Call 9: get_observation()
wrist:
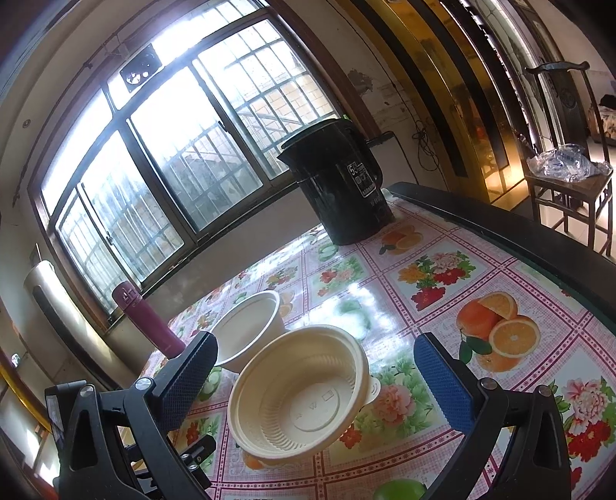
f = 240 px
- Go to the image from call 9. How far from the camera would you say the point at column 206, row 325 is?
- It's roughly 0.54 meters from the lens.
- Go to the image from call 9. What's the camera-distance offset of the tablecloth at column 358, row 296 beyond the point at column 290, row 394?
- 0.09 meters behind.
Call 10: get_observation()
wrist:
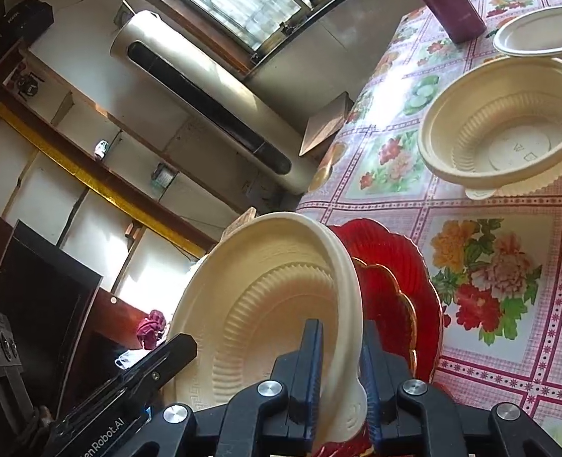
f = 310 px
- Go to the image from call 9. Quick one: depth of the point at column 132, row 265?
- It's about 1.45 meters away.
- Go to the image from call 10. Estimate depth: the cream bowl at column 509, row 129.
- The cream bowl at column 509, row 129 sits about 0.20 meters away.
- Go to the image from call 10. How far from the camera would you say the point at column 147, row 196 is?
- Around 1.84 meters.
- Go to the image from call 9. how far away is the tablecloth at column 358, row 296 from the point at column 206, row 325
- Roughly 0.42 meters in a straight line.
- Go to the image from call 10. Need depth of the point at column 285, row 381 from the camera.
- Maybe 0.09 meters.
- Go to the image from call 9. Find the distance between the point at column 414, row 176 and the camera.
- 1.28 meters.
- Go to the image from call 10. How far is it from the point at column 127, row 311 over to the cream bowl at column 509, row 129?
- About 2.09 meters.
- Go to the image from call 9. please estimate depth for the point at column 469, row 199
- Roughly 0.35 meters from the viewpoint.
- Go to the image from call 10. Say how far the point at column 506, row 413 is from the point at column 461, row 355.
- Approximately 0.11 meters.
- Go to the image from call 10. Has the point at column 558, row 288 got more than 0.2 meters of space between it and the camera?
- nope
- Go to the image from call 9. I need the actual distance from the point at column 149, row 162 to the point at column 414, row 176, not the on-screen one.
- It comes to 1.70 meters.
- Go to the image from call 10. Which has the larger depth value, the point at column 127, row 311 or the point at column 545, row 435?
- That's the point at column 127, row 311.
